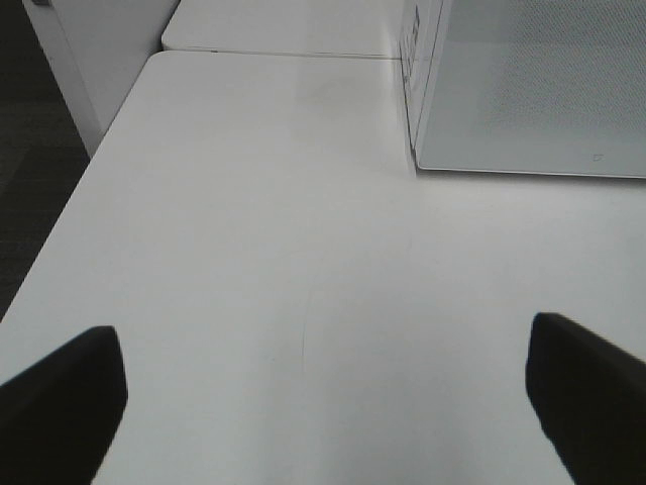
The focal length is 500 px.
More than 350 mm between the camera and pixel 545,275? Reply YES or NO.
YES

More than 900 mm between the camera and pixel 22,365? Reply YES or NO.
NO

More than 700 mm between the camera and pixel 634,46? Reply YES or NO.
NO

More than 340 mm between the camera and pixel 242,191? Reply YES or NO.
YES

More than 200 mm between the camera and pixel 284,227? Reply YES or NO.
YES

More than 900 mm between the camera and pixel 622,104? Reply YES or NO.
NO

